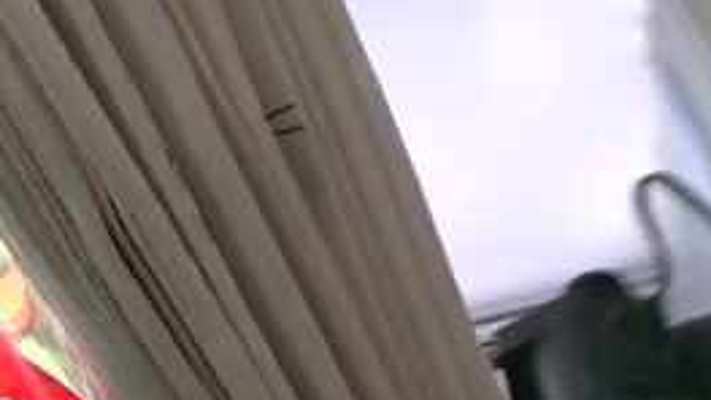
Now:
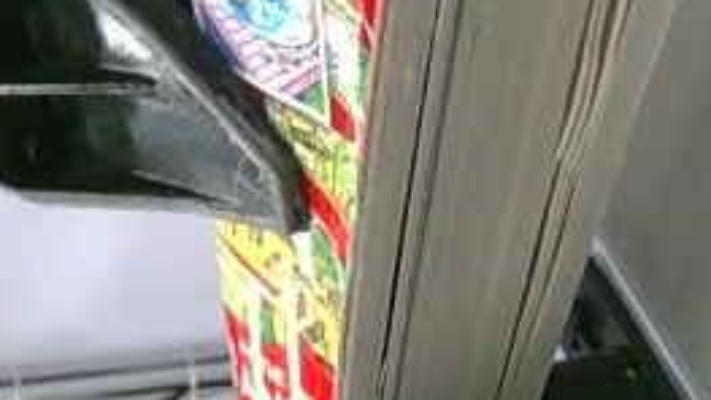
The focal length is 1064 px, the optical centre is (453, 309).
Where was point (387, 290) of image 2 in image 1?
moved
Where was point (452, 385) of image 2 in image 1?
moved
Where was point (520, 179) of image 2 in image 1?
moved
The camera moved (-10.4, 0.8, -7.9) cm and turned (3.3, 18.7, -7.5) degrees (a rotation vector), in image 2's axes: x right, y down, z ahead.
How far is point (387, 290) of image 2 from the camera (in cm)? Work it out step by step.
In image 1: it moved, so can't triangulate
Depth ≈ 9.6 cm
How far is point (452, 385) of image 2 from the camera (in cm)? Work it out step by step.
In image 1: it moved, so can't triangulate
Depth ≈ 10.4 cm
